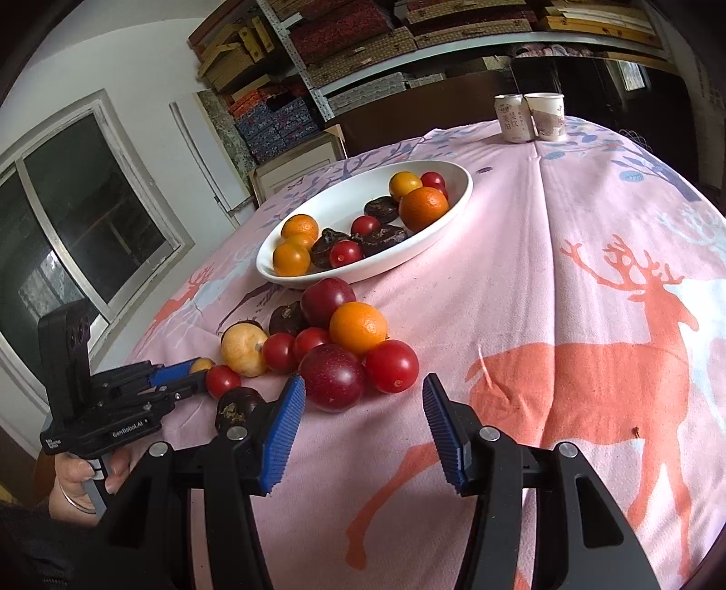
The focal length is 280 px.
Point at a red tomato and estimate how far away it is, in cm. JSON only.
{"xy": [391, 363], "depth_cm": 14.2}
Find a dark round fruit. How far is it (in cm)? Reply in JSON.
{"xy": [331, 371], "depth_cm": 13.9}
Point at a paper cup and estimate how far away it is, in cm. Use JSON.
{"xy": [545, 105], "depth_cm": 29.2}
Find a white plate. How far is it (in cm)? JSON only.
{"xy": [339, 204], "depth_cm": 38.7}
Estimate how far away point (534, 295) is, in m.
0.155
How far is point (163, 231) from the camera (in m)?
1.174
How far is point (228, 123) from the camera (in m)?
1.309
